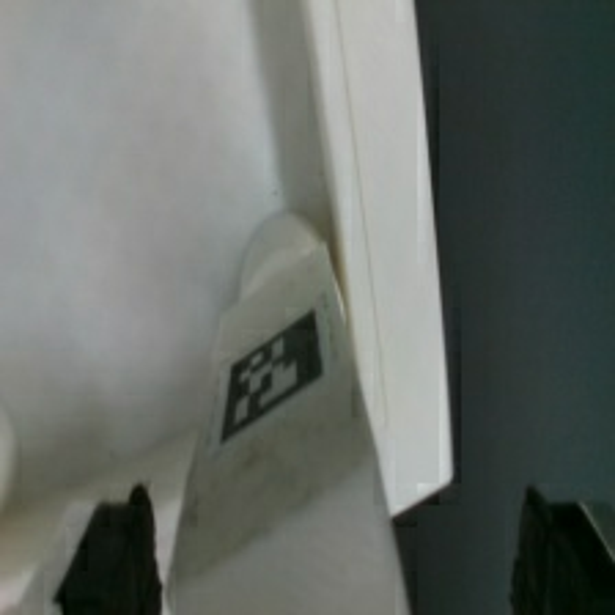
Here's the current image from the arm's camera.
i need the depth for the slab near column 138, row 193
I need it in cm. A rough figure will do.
Around 14cm
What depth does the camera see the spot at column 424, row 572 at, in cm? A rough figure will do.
Around 19cm
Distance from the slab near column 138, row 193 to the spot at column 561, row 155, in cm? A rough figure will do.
Around 15cm
